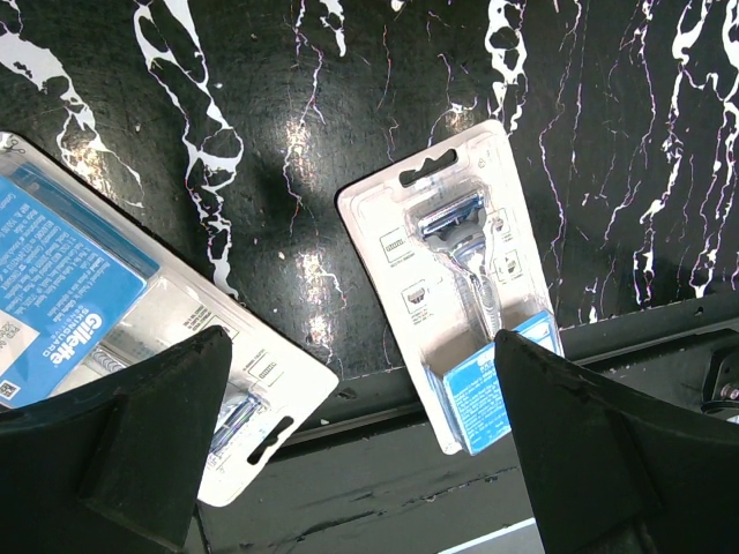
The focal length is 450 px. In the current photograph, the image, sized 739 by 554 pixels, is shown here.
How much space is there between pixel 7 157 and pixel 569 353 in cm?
34.3

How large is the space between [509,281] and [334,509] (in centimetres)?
18.5

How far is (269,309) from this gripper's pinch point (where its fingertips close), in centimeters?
10.3

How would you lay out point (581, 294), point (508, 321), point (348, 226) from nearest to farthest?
point (348, 226)
point (508, 321)
point (581, 294)

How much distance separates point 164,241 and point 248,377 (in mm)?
84

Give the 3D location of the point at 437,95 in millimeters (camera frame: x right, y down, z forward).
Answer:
(34, -96, 232)

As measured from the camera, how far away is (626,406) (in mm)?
85

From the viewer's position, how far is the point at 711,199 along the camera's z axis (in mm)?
321

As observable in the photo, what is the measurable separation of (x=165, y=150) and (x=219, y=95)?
3.5 cm

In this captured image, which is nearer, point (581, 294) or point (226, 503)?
point (226, 503)

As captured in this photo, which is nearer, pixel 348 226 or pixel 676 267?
pixel 348 226

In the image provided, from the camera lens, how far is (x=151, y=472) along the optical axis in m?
0.094

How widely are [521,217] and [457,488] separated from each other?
7.70 inches

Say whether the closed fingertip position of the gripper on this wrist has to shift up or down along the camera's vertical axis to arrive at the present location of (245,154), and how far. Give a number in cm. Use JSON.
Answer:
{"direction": "up", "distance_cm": 7.9}

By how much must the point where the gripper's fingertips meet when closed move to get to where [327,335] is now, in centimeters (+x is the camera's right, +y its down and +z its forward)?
(-2.3, 1.1, 10.5)

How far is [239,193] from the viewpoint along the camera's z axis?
21.5cm

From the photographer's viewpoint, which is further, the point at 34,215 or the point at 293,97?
the point at 293,97

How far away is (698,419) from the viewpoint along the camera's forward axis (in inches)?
3.11

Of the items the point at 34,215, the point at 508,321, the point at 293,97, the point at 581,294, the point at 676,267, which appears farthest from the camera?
the point at 676,267

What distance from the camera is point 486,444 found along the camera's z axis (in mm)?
289

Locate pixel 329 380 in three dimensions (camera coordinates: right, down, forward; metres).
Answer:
(-0.024, 0.057, 0.261)

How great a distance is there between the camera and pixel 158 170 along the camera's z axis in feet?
0.659

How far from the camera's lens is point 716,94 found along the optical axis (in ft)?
0.959

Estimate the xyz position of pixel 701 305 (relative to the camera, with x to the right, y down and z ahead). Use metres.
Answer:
(0.269, 0.020, 0.363)

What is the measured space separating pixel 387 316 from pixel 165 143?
0.142m

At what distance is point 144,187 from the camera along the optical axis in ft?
0.660

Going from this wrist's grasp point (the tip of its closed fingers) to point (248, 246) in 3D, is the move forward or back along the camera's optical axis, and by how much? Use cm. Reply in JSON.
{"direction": "forward", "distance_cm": 7.5}
